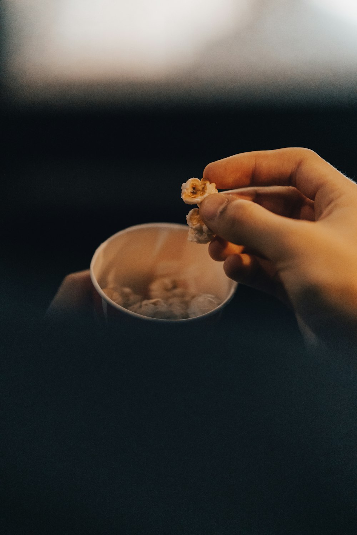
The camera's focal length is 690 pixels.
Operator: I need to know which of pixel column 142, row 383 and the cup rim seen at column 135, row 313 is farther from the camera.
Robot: Pixel column 142, row 383.
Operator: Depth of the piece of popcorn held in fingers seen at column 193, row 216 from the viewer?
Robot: Around 43.5 cm.
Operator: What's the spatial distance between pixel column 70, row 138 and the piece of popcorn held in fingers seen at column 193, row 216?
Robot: Around 23.5 cm.
